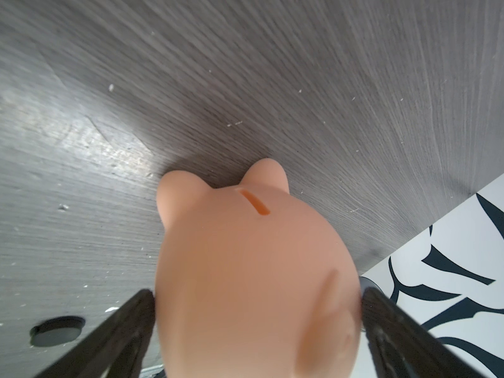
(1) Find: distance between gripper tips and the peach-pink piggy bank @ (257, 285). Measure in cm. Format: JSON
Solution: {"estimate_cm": 2.0}
